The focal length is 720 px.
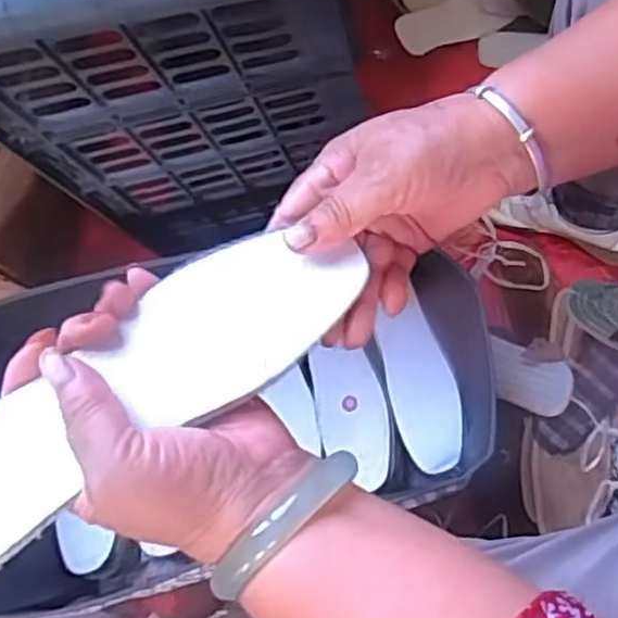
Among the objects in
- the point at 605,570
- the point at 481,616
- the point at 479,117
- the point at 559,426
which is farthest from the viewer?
the point at 559,426

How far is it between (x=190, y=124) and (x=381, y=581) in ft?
1.449

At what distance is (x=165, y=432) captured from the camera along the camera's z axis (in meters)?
0.319

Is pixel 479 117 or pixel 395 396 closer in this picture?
pixel 479 117

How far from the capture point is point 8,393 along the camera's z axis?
33.4 centimetres

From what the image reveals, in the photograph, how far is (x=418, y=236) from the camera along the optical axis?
37.3 centimetres

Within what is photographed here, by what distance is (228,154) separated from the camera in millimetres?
681

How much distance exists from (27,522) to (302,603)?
0.372ft

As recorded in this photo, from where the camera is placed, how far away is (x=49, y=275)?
2.878ft

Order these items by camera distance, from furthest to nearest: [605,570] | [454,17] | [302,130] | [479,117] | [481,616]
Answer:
[454,17]
[302,130]
[605,570]
[479,117]
[481,616]

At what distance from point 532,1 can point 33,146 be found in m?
0.636

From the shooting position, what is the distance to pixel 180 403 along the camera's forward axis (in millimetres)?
333

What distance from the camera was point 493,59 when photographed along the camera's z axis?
2.929 ft

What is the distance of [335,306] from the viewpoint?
1.121 ft

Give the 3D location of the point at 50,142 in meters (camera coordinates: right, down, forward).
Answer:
(-0.200, -0.136, 0.608)

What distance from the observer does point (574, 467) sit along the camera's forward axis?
72.9cm

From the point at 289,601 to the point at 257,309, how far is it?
4.84 inches

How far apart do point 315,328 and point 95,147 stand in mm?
380

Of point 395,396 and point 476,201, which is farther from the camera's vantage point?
point 395,396

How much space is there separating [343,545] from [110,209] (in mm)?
527

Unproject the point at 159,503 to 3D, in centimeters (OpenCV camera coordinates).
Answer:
(-5.4, 7.3, 30.6)

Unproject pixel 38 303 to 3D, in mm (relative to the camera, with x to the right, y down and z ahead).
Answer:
(-261, -12, 790)
